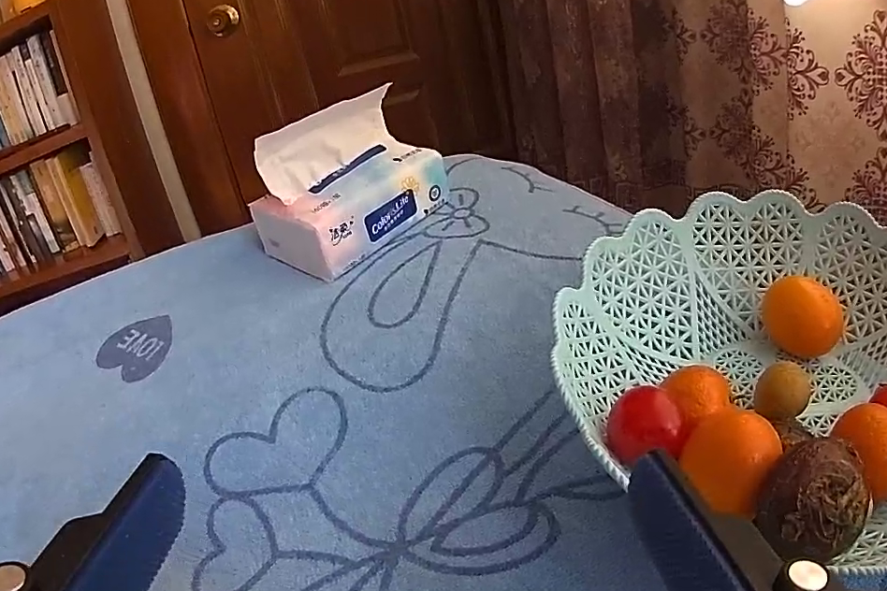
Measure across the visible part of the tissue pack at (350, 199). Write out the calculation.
Real span ≈ 10.6 cm
Edges: (300, 120), (380, 245)
Apparent span = √((380 - 300)² + (245 - 120)²) = 148 px
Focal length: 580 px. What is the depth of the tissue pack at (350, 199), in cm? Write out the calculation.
Distance from the camera = focal length · real span / apparent span = 580 · 10.6 / 148 = 41.5 cm
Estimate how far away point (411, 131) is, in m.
1.293
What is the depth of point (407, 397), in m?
0.282
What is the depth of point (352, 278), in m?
0.391
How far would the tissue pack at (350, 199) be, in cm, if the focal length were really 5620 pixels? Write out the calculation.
Distance from the camera = focal length · real span / apparent span = 5620 · 10.6 / 148 = 402.5 cm
